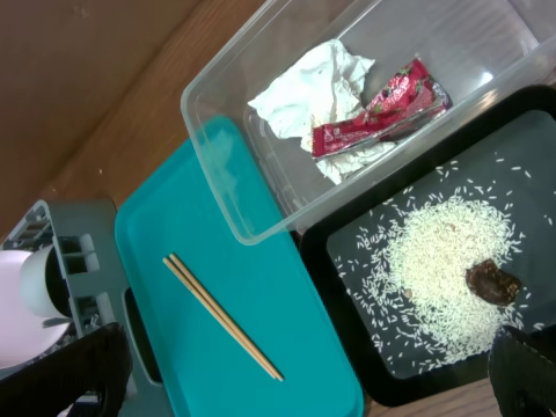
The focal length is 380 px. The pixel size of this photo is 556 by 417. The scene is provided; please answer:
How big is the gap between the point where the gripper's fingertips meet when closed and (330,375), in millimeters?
357

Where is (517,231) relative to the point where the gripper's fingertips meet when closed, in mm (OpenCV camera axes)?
(197, -15, 210)

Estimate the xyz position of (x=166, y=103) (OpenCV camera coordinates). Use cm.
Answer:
(-16.8, -15.8, 58.1)

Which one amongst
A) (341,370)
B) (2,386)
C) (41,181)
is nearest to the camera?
(2,386)

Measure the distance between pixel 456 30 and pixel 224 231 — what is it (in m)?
0.35

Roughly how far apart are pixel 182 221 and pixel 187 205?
0.082 feet

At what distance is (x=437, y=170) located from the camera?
1.134 ft

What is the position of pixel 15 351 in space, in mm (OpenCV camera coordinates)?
(-398, 218, 602)

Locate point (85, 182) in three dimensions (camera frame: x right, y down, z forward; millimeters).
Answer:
(-350, -48, 713)

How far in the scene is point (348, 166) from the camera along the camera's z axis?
1.220ft

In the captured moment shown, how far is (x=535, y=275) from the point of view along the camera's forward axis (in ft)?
0.97

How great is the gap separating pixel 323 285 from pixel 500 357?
323 mm

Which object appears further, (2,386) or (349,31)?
(349,31)

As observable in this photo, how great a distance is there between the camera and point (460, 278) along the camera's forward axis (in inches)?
13.04

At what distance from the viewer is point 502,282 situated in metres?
0.31

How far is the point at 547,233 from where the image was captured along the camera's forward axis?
29.1 centimetres

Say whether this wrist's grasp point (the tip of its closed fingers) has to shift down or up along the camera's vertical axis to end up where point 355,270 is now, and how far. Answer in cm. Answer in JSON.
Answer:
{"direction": "down", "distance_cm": 3.2}

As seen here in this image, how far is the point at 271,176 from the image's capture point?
1.507 feet

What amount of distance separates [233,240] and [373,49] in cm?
28.5

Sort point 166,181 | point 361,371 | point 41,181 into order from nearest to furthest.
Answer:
point 361,371
point 166,181
point 41,181

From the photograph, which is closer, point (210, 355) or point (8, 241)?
point (210, 355)

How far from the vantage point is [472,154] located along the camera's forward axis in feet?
1.07

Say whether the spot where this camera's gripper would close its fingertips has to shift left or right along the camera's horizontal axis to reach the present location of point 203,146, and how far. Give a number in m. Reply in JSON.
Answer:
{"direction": "left", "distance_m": 0.083}

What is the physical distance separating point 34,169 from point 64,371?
79.0 centimetres

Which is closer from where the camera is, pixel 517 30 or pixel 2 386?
pixel 2 386

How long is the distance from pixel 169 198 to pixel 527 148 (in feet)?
1.52

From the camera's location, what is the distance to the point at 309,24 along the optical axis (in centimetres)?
38.8
